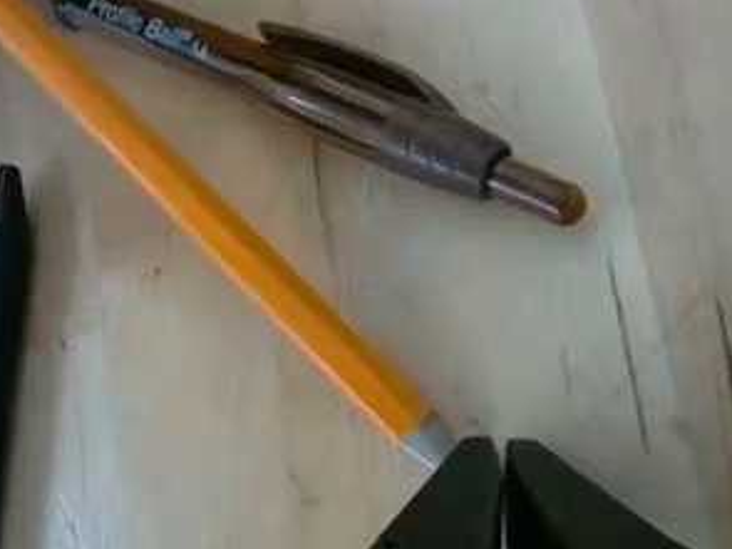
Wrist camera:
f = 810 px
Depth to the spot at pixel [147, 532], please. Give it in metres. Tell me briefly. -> It's roughly 0.13 m from the lens.
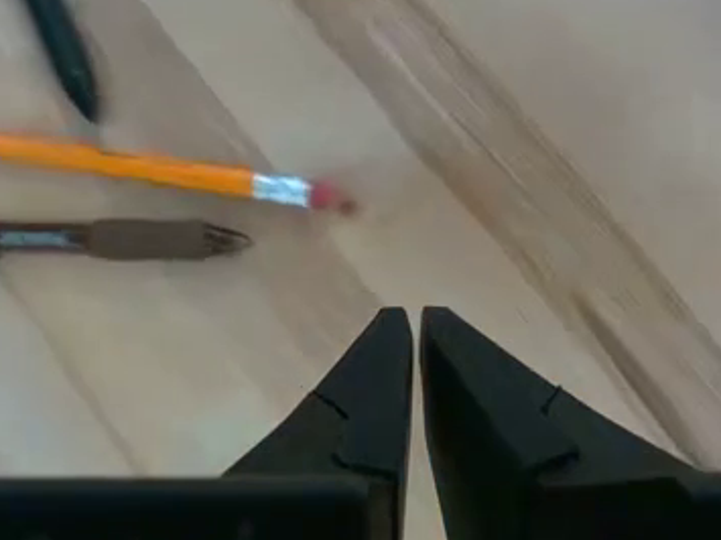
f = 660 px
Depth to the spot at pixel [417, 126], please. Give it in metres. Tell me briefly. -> It's roughly 0.16 m from the lens.
